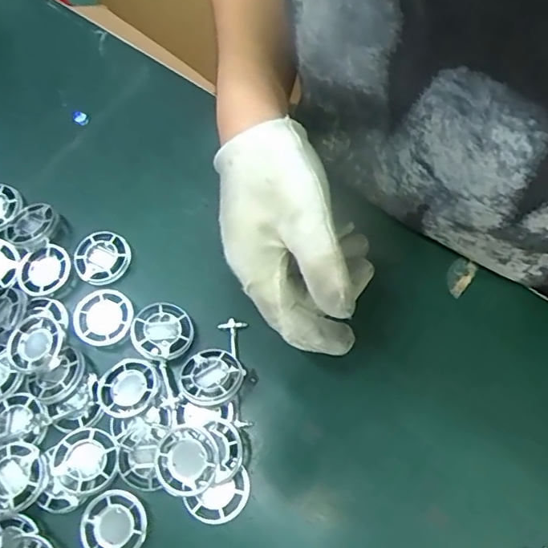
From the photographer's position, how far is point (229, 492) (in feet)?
1.01

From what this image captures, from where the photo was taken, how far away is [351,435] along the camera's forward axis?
0.33m

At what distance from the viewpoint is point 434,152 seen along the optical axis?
295 mm

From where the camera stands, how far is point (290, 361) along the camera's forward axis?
34.0 cm

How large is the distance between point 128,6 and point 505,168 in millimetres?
1052

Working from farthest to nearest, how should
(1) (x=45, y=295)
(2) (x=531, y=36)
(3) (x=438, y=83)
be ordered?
(1) (x=45, y=295) → (3) (x=438, y=83) → (2) (x=531, y=36)

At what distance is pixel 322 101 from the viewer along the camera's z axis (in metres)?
0.32

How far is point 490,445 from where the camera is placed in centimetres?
32.2

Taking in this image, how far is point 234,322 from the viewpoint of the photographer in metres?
0.35

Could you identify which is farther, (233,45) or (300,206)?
(233,45)

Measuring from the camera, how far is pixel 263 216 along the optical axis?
0.28 m

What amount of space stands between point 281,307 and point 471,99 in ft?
0.47

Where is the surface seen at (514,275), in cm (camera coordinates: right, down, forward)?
(15.2, 0.1, 33.3)

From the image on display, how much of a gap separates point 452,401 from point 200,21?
131.8 centimetres

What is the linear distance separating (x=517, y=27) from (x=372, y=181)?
0.16m

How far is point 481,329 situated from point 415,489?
109 mm

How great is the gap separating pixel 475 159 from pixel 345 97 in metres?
0.08

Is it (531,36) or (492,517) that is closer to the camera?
(531,36)

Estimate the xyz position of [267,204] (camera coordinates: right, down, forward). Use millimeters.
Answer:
(-3, -37, 280)

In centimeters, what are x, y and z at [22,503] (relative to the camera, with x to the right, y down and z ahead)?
(-14.9, 13.6, 30.8)

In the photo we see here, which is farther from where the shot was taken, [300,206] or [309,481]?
[309,481]

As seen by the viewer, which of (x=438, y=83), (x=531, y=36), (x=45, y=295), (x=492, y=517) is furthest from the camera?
(x=45, y=295)

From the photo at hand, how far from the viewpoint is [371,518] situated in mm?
317
